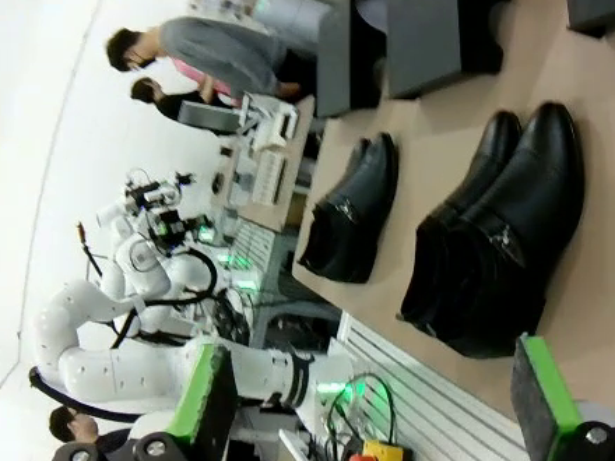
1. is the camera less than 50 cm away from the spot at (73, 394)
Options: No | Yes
No
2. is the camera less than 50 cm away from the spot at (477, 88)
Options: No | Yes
No
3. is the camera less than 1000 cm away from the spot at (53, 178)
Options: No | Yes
Yes
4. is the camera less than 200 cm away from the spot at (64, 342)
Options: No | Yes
Yes
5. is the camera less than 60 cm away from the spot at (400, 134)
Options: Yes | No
No
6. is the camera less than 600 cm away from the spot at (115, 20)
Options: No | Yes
Yes
